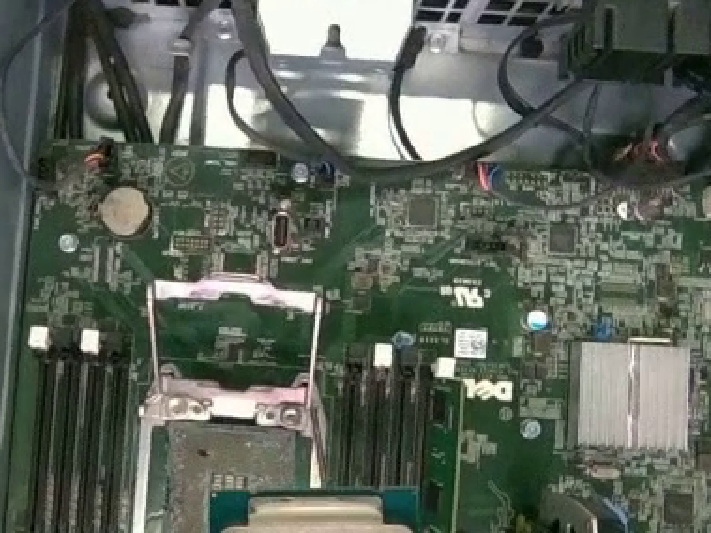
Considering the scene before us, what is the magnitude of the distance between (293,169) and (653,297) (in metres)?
0.157

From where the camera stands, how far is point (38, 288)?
0.972 feet

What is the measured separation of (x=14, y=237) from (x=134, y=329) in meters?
0.061

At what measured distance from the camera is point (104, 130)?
32.2 cm

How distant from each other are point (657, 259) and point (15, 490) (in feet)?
0.917

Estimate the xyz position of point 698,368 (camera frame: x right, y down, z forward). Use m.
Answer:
(0.139, 0.042, 0.317)

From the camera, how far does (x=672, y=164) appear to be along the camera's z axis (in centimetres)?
32.0

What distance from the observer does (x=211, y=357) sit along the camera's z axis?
0.300m

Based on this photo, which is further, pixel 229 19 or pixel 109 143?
pixel 229 19

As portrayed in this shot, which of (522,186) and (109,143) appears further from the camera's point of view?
(522,186)

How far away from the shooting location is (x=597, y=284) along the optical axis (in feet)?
1.040

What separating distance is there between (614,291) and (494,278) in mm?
49

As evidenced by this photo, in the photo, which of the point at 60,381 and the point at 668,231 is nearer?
the point at 60,381

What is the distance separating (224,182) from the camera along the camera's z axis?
30.8cm

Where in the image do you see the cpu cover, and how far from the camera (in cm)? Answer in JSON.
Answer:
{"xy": [233, 329], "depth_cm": 30.2}

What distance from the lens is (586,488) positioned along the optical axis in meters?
0.308

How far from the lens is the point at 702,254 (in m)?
0.321

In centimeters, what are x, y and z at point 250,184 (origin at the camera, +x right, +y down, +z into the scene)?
(-4.4, -3.4, 30.9)
